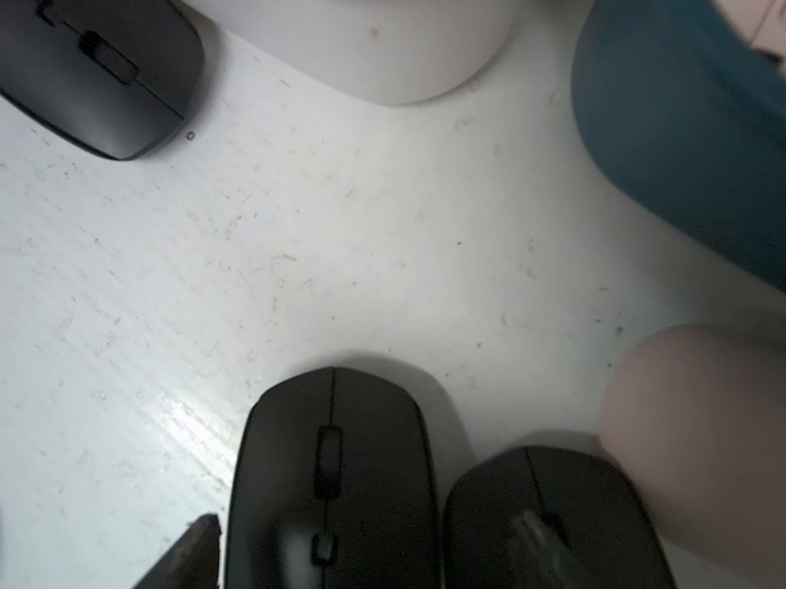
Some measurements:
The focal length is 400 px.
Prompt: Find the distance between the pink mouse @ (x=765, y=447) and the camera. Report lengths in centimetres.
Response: 9 cm

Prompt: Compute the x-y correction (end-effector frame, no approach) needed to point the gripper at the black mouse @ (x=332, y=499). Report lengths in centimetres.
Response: Left 1 cm and up 0 cm

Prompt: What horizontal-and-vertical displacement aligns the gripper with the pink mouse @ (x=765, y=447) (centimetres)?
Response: Right 9 cm and up 2 cm

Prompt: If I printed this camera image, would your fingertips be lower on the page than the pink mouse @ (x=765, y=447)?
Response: Yes

